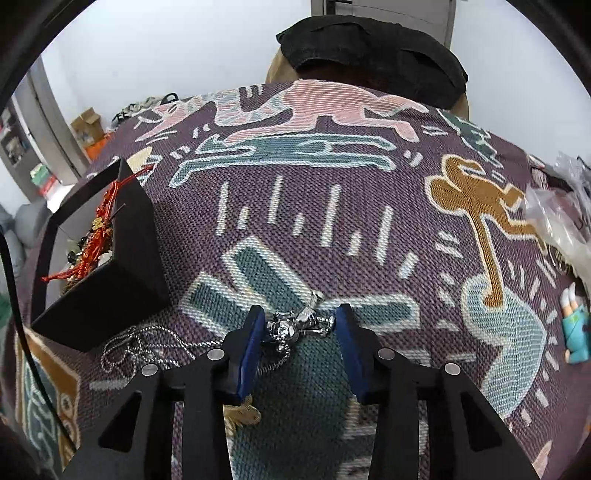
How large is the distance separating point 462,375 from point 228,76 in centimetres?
179.2

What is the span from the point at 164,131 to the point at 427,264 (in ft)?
1.278

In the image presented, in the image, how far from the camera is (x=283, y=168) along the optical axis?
197 mm

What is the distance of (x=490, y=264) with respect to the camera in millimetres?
138

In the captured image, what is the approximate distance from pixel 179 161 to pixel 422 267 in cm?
26.2

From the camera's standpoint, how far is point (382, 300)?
13.1cm

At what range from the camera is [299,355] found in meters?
0.116

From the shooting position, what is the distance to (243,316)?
0.422ft

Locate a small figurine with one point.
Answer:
(576, 328)

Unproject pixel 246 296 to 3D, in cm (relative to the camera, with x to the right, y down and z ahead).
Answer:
(-3.2, 2.6, 13.5)

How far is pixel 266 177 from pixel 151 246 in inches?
4.42

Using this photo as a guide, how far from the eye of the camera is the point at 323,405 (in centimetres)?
10.1

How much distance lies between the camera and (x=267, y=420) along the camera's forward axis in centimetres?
9.7

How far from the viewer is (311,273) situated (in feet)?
0.466

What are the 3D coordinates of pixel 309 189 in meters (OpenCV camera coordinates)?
(0.009, -0.053, 0.182)

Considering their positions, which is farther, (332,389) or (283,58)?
(283,58)

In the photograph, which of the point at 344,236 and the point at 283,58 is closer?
the point at 344,236

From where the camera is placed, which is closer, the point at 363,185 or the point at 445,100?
the point at 363,185
